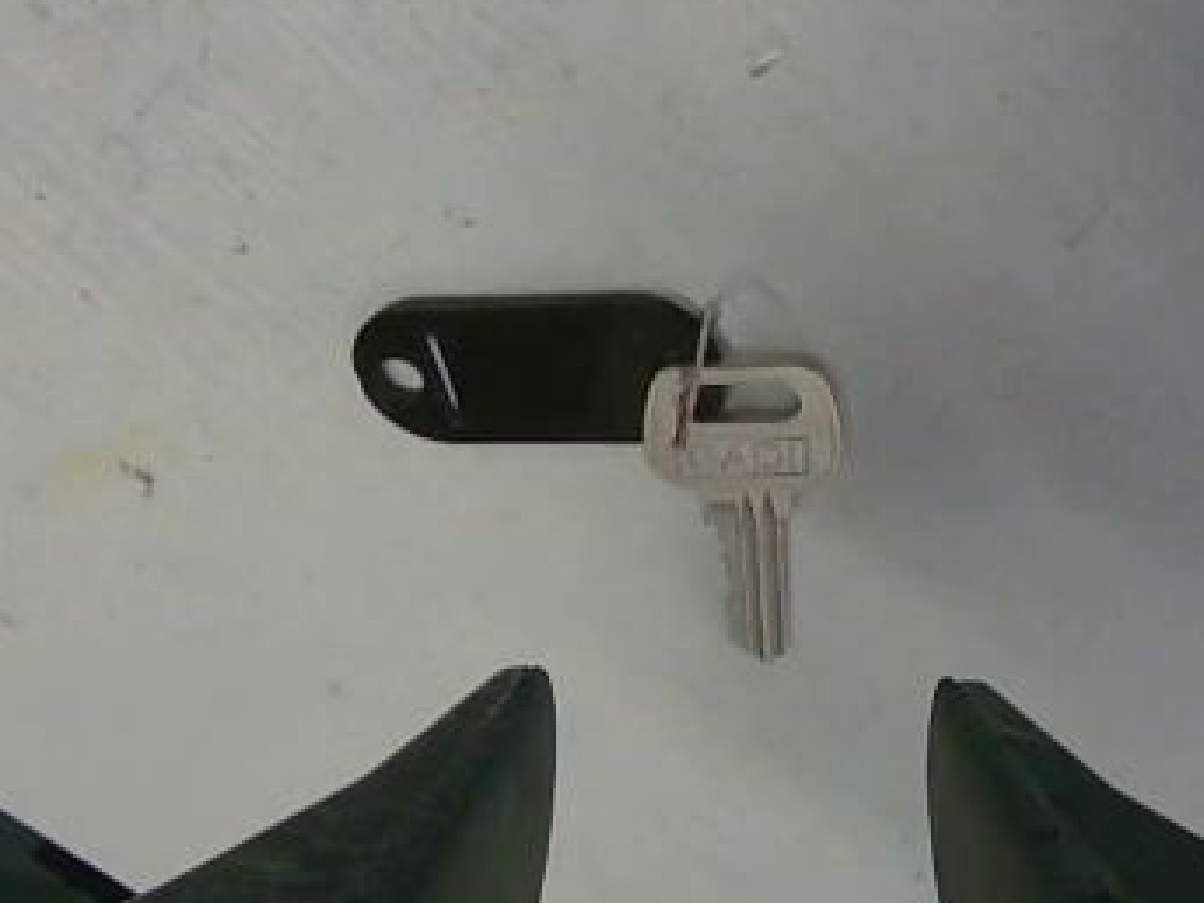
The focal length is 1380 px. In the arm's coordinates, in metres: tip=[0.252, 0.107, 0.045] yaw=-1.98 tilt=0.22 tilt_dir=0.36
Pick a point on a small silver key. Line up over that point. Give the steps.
Small silver key: pixel (747, 463)
Going straight down, the gripper lands at: (791, 480)
Error right in the image ≈ -0.005 m
Error up in the image ≈ 0.002 m
Image right, in the arm's axes = (cos(yaw), sin(yaw)) = (cos(-1.98), sin(-1.98)) = (-0.398, -0.917)
Image up, in the arm's axes = (-sin(yaw), cos(yaw)) = (0.917, -0.398)
Move = error right * image right + error up * image up = -0.005 * (-0.398, -0.917) + 0.002 * (0.917, -0.398) = (0.004, 0.004) m
New position = tip + move = (0.252, 0.107) + (0.004, 0.004) = (0.256, 0.111) m
Distance to move = sqrt(0.004^2 + 0.004^2) = 0.006 m
Already lined up (within 0.02 m)? 0.006 < 0.02, so yes
